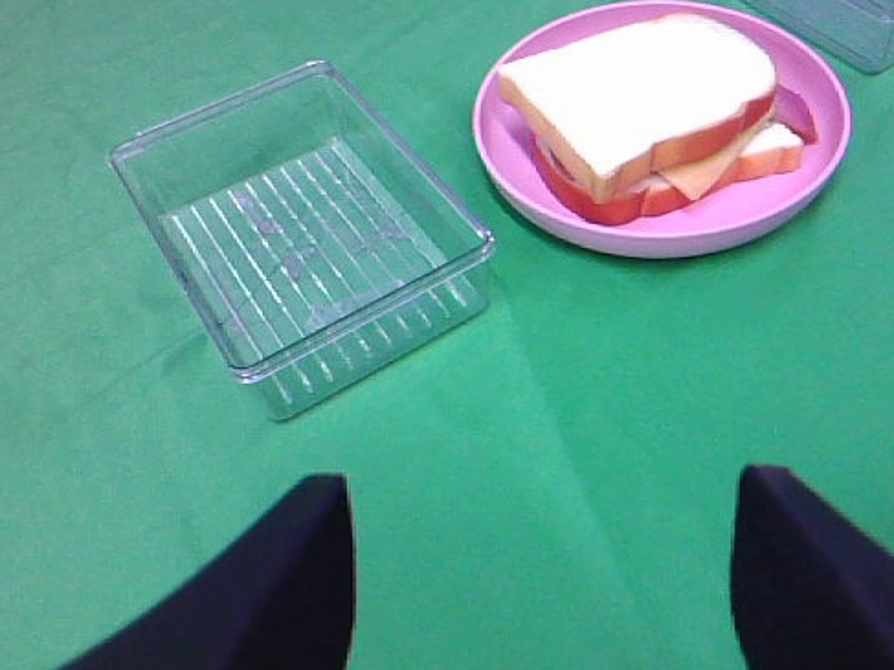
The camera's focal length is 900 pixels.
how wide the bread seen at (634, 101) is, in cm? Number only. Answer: 13.6
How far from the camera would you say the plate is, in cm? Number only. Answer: 49.8
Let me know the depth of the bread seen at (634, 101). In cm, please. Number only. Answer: 48.8
